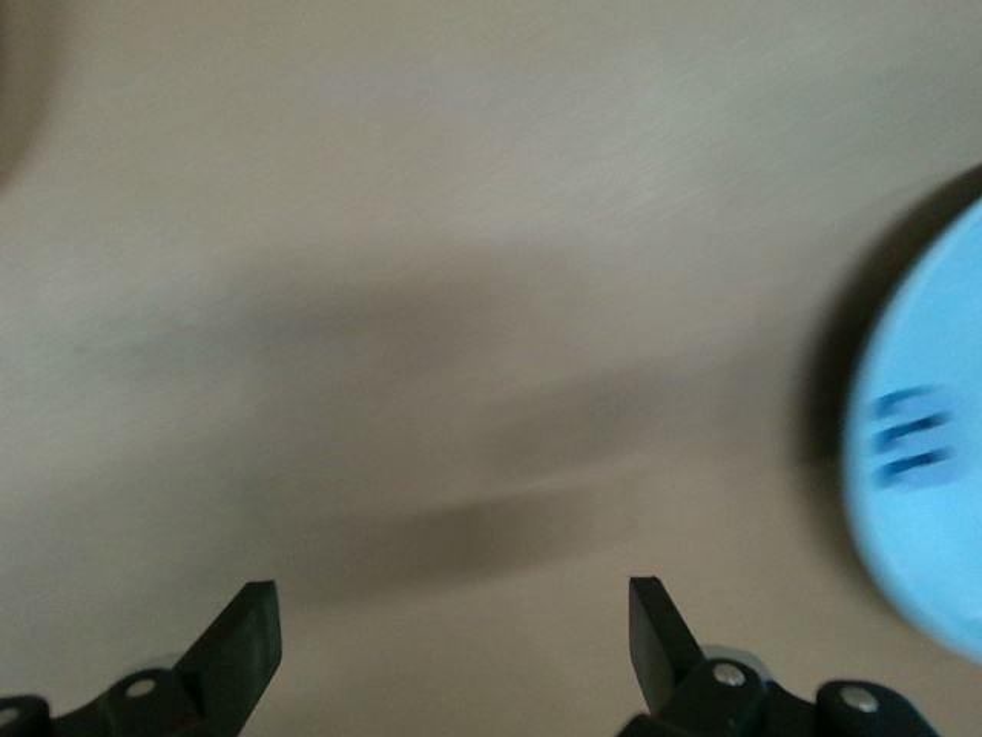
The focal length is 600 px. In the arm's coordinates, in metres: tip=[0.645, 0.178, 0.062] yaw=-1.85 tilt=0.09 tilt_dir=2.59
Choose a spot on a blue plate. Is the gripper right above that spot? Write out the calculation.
Blue plate: at (912, 453)
Spot straight below the gripper: (468, 492)
Error right in the image: about 0.163 m
Error up in the image: about 0.016 m
Image right, in the arm's axes = (cos(yaw), sin(yaw)) = (cos(-1.85), sin(-1.85)) = (-0.276, -0.961)
Image up, in the arm's axes = (-sin(yaw), cos(yaw)) = (0.961, -0.276)
Move = error right * image right + error up * image up = 0.163 * (-0.276, -0.961) + 0.016 * (0.961, -0.276) = (-0.030, -0.161) m
New position = tip + move = (0.645, 0.178) + (-0.030, -0.161) = (0.615, 0.017) m
Length of the move = sqrt((-0.030)^2 + (-0.161)^2) = 0.164 m
Lined up (within 0.02 m)? 0.164 >= 0.02, so no
